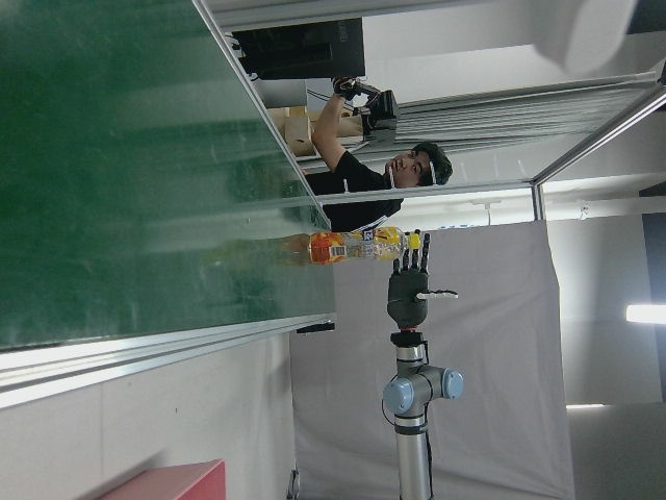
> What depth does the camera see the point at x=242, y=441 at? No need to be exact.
110 cm
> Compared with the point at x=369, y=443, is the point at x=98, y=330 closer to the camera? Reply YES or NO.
YES
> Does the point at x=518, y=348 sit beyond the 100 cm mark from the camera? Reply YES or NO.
YES
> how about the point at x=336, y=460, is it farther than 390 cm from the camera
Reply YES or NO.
NO
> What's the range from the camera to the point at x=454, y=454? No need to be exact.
163 cm
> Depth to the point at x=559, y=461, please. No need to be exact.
160 cm
